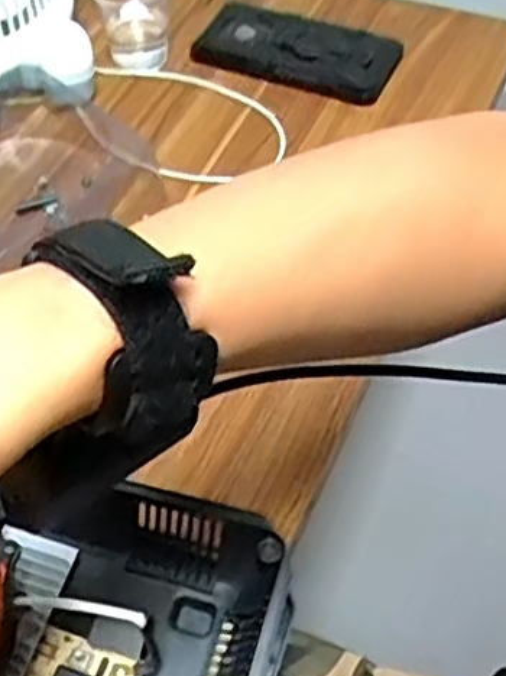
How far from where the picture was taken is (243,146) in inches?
28.81

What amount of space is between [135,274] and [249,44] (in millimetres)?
631

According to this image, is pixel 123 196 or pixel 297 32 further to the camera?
pixel 297 32

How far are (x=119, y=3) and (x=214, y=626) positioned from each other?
1.853ft

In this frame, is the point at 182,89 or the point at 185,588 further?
the point at 182,89

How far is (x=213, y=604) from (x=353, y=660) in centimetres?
21.6

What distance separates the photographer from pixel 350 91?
745 mm

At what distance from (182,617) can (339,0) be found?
643 millimetres

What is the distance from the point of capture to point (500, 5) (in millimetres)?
792

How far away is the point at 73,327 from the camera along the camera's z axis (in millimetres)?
228

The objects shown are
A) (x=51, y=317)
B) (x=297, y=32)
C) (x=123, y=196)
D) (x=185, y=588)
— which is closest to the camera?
(x=51, y=317)

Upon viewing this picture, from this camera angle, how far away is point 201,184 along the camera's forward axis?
69.5 cm

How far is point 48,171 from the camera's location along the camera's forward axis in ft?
2.318

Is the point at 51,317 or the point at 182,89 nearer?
the point at 51,317

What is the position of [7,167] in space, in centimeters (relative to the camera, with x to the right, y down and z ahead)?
(-20.0, -13.9, 70.9)

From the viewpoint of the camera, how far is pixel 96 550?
0.474 meters

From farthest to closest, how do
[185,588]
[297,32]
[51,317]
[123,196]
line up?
[297,32] → [123,196] → [185,588] → [51,317]

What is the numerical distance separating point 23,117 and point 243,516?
0.456 meters

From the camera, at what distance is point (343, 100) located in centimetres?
74.4

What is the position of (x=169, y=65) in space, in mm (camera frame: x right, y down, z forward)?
(-77, -250, 817)

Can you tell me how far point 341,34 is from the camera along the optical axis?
770 millimetres

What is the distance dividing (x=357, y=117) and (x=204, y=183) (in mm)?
152

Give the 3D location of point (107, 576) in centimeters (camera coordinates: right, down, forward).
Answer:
(-7.9, 13.0, 47.4)
